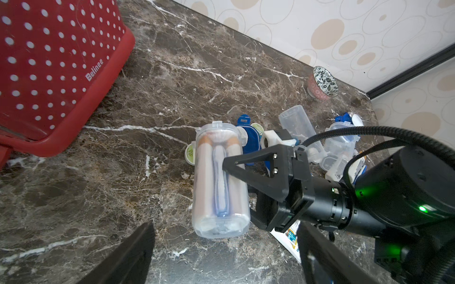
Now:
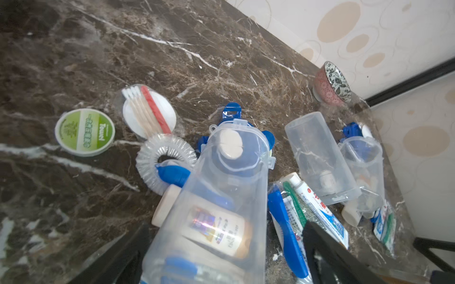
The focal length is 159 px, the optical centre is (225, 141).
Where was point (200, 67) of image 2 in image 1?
[221, 82]
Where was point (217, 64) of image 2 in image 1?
[232, 79]
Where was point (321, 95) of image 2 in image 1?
[312, 92]
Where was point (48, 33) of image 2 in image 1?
[148, 75]
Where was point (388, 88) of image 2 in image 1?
[387, 81]
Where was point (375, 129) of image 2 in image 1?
[373, 117]
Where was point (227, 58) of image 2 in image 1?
[238, 73]
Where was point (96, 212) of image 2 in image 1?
[177, 156]
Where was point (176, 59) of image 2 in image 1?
[207, 79]
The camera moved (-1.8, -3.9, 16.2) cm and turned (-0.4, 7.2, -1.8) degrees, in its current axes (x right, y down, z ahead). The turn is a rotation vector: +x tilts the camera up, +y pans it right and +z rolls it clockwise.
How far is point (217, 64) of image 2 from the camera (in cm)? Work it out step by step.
In image 1: (232, 79)
Lens distortion: small
With the camera's turn undone = (232, 79) rotated by (0.4, -7.2, 1.8) degrees = (214, 78)
Shift in y = 78 - 64 = 14 px
Pixels from centre = 78 - 141 = -63 px
Depth = (focal length * move down - pixels from centre * move ahead) / shift = (159 * (-3.9) - (-63) * 16.2) / 14 = (-620.1 - (-1020.6)) / 14 = 400.5 / 14 = 28.6 cm
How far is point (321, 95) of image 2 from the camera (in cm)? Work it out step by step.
In image 1: (312, 92)
Lens distortion: small
With the camera's turn undone = (312, 92) rotated by (0.4, -7.2, 1.8) degrees = (289, 96)
Shift in x = 289 - 321 = -32 px
Pixels from centre = 289 - 225 = 64 px
Depth = (focal length * move right - pixels from centre * move ahead) / shift = (159 * (-1.8) - 64 * 16.2) / (-32) = (-286.2 - 1036.8) / (-32) = -1323 / (-32) = 41.3 cm
